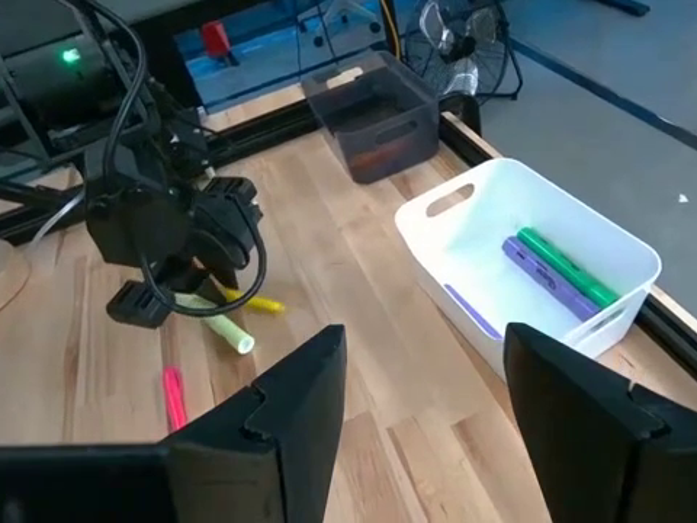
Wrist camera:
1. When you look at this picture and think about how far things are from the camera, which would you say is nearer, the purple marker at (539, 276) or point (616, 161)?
The purple marker at (539, 276).
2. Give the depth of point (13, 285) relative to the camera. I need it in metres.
0.612 metres.
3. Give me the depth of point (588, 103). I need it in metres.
2.090 metres.
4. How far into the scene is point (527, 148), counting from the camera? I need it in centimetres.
196.0 centimetres.
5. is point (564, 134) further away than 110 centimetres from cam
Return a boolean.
True
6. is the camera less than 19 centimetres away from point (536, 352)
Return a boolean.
True
